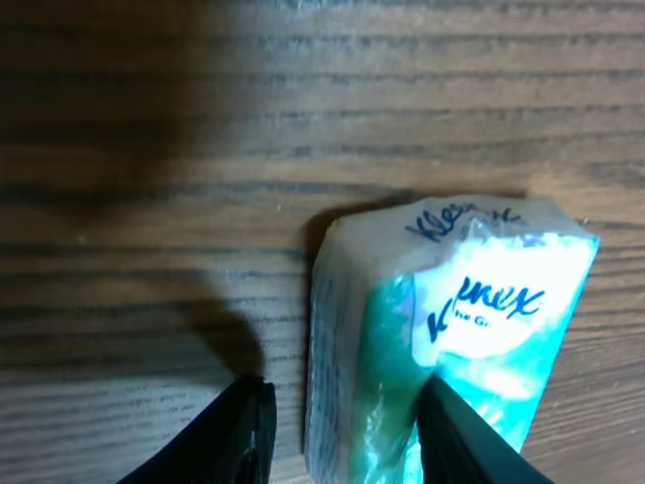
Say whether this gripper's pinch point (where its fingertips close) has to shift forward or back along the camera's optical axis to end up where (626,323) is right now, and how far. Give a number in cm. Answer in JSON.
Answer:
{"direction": "forward", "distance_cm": 4.3}

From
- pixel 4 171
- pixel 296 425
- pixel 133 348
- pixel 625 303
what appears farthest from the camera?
pixel 625 303

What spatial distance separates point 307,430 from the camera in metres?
0.108

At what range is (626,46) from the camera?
89 millimetres

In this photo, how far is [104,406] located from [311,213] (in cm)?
5.8

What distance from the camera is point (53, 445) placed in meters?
0.091

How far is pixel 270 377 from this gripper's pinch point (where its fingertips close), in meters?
0.016

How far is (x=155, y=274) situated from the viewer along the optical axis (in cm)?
8.0

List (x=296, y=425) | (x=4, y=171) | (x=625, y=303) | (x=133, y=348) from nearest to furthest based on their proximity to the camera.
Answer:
(x=4, y=171) → (x=133, y=348) → (x=296, y=425) → (x=625, y=303)

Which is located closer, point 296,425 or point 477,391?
point 477,391

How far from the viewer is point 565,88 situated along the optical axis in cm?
8.9

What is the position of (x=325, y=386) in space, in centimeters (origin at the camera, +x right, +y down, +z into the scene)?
(0.1, 3.0, 9.2)

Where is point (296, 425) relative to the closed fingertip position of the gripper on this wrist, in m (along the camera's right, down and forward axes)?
(-0.010, 0.013, 0.016)

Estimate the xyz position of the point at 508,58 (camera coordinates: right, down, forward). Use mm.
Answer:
(36, -35, 82)

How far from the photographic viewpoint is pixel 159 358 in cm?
8.9

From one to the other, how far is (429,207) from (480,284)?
19mm

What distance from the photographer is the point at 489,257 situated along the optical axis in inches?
2.99

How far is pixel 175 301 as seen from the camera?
8.4 centimetres

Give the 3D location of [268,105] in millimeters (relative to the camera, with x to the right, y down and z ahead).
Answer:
(-9, -23, 73)

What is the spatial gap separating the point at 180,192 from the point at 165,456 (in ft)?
0.133

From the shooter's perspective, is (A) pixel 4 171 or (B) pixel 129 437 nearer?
(A) pixel 4 171

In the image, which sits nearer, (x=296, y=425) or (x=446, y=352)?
(x=446, y=352)

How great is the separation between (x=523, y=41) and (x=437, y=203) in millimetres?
35

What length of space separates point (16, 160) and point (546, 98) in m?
0.096

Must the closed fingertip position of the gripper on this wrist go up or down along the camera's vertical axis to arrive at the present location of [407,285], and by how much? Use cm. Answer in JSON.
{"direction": "up", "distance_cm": 2.7}

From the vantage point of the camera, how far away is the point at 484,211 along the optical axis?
0.285ft

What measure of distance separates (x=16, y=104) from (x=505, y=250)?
7.9 cm
